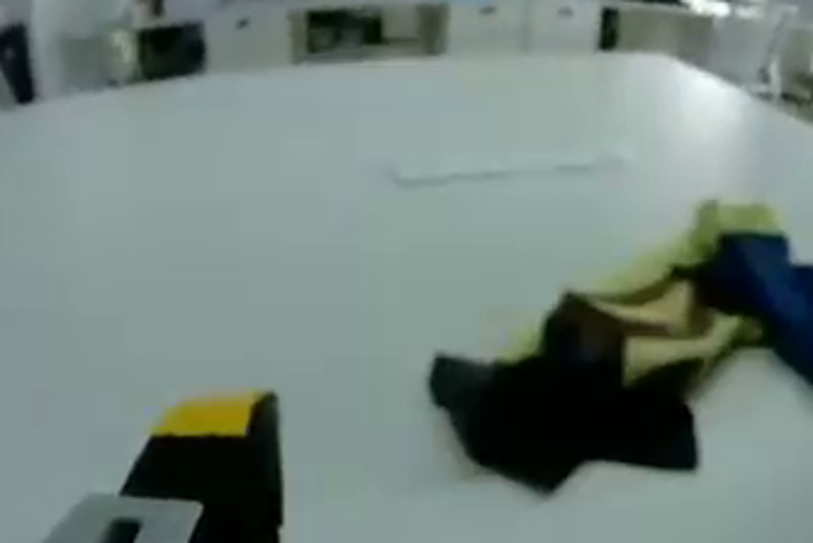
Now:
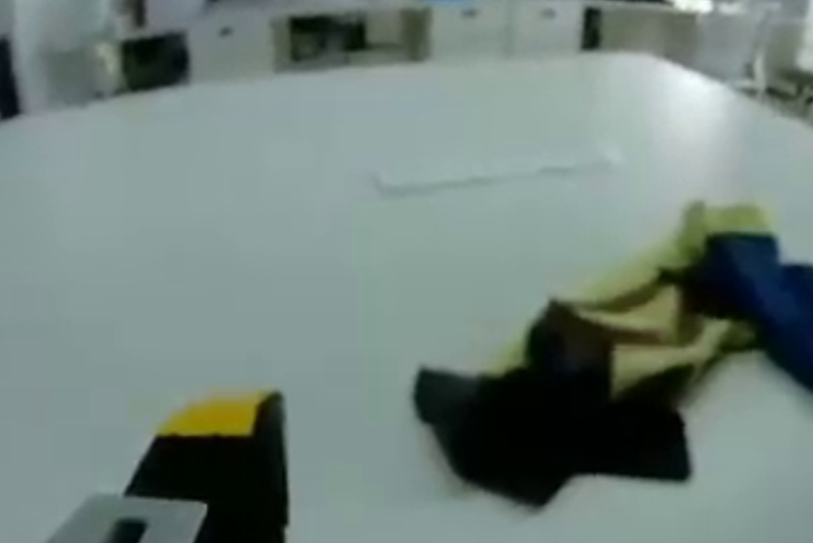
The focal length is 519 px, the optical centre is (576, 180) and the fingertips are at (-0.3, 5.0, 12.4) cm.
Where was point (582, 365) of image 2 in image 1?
[596, 354]
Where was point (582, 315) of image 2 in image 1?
[598, 306]
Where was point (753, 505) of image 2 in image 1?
[758, 497]
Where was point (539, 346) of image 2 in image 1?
[554, 336]
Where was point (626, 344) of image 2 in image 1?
[639, 336]
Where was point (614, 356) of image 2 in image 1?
[627, 347]
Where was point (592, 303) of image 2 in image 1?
[607, 295]
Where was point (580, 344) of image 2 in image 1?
[595, 335]
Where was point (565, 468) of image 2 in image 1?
[577, 455]
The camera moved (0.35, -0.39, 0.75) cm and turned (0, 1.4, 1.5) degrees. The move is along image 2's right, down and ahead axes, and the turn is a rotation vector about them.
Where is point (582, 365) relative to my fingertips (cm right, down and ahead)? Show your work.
Match in image 1: (596, 354)
Lens distortion: small
Corrected for the turn = (596, 354) rotated by (0, -1.4, -1.5) degrees = (588, 353)
Parallax in y = 353 - 365 = -12 px
Pixels from centre = 353 - 180 = 173 px
Depth = (focal length * move down - pixels from centre * move ahead) / parallax = (519 * (-0.39) - 173 * 0.75) / (-12) = (-202.41 - 129.75) / (-12) = -332.16 / (-12) = 27.7 cm
Right of the camera ≈ 0.3 cm
Down from the camera ≈ 10.3 cm
Offset = (right, down, depth) - fingertips = (0.3, 10.3, 27.7) - (-0.3, 5.0, 12.4) = (0.6, 5.3, 15.3) cm
If I closed now, would that point be between the fingertips? no
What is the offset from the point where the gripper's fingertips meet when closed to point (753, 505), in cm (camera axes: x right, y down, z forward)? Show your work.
Match in image 1: (758, 497)
Lens distortion: too large to triangulate
Estimated depth ≈ 23.2 cm
Right of the camera ≈ 9.7 cm
Down from the camera ≈ 17.9 cm
Offset = (right, down, depth) - fingertips = (9.7, 17.9, 23.2) - (-0.3, 5.0, 12.4) = (10.0, 12.9, 10.8) cm
If I closed now, would that point be between the fingertips? no
